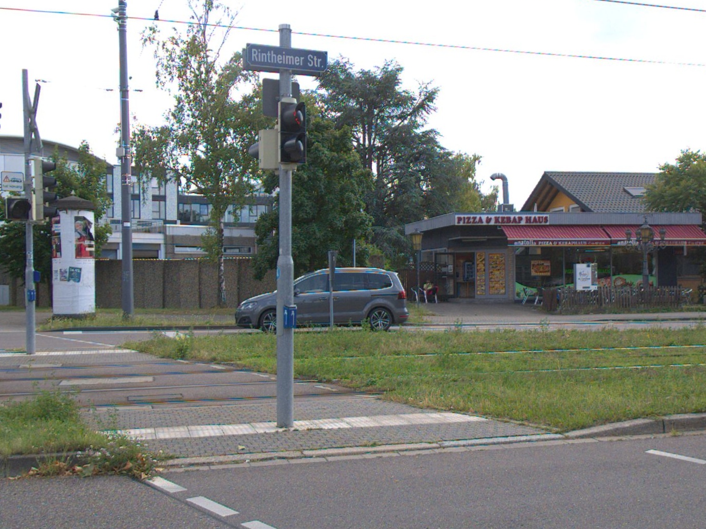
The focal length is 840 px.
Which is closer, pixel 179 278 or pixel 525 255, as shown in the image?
pixel 179 278

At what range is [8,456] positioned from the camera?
20.5ft

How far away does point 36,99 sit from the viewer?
16223 millimetres

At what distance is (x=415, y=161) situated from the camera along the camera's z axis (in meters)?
62.5

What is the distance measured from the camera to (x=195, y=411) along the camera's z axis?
911cm

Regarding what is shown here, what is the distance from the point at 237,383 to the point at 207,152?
25930 millimetres

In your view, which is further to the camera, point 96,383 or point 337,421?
point 96,383

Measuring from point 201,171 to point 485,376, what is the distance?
2616 centimetres

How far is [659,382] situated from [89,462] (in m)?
7.04

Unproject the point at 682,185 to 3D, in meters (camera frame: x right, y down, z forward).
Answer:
(15.37, -3.51, 38.41)

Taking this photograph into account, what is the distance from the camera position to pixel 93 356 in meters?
15.7

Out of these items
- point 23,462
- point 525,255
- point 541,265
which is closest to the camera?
point 23,462

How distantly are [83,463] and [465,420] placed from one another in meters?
3.66

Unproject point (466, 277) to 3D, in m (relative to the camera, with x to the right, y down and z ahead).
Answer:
(5.59, 0.59, 40.82)

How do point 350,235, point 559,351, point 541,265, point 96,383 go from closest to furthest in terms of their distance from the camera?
point 96,383
point 559,351
point 350,235
point 541,265

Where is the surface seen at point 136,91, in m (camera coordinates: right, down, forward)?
(-6.82, -5.21, 26.67)

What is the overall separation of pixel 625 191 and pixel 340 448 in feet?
144

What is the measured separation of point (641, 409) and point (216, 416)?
4.27 meters

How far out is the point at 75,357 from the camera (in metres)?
15.6

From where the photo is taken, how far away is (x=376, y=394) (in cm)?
1064

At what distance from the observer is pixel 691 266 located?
4265cm

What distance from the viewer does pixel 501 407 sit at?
854cm

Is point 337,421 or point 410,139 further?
point 410,139
